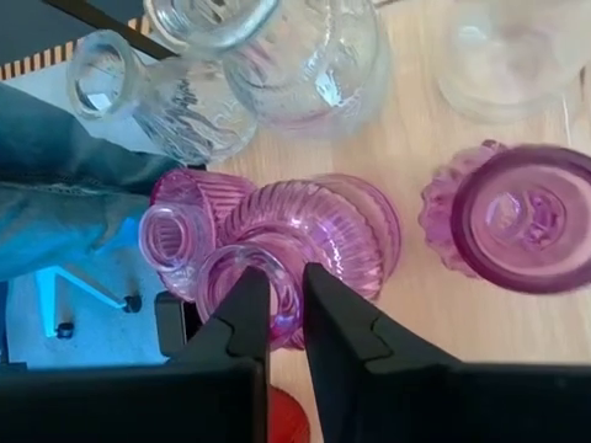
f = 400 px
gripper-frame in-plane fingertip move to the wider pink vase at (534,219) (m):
0.067 to the right, 0.019 up
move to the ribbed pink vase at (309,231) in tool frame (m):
0.010 to the right, 0.009 up, 0.017 forward
